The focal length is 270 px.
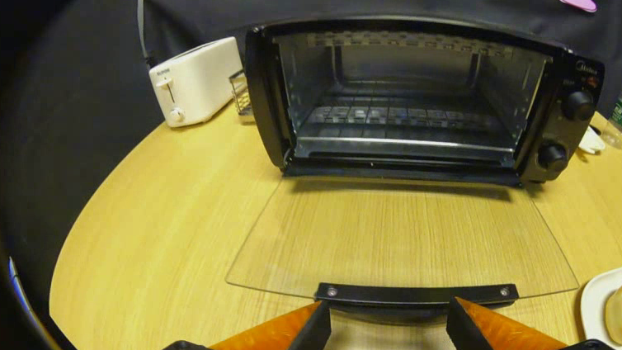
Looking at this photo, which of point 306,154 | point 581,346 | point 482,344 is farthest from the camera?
point 306,154

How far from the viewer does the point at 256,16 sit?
0.609 m

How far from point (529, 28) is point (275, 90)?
704 millimetres

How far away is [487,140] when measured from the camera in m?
0.238

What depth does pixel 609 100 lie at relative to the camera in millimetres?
387

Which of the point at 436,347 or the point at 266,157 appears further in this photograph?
the point at 266,157

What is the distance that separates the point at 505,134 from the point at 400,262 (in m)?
0.196

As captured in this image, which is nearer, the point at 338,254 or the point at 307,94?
the point at 338,254

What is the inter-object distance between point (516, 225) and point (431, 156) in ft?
0.391

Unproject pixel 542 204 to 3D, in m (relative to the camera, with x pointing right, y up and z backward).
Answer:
(0.241, -0.032, -0.198)

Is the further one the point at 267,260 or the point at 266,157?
the point at 266,157

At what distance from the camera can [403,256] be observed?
0.653ft

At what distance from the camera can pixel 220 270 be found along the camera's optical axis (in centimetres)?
23.1

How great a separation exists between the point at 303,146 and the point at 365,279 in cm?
17.6

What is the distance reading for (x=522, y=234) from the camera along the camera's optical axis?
0.179m

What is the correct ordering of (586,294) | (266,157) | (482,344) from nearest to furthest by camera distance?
(482,344) < (586,294) < (266,157)

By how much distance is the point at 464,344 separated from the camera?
86mm

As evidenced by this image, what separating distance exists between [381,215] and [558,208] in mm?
201

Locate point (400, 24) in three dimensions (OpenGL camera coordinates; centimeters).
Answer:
(5.6, 13.3, -16.3)

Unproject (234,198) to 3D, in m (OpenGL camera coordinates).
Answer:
(-0.095, -0.030, -0.313)

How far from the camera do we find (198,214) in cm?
30.4

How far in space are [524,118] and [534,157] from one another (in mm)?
46

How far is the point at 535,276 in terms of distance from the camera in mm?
141
